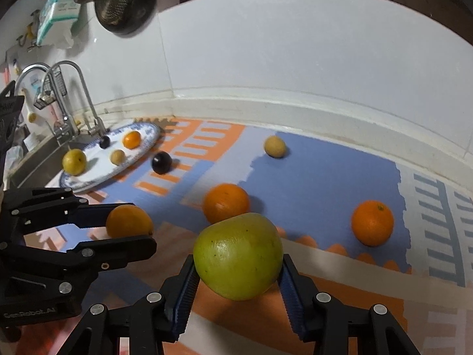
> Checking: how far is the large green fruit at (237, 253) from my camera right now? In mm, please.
I'd estimate 89 millimetres.
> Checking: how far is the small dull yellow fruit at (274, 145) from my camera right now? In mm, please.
I'd estimate 239 millimetres.
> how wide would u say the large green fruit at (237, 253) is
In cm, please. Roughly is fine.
Just about 5 centimetres.
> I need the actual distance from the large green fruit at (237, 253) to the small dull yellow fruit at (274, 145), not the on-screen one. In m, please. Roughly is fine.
That's roughly 0.18 metres.
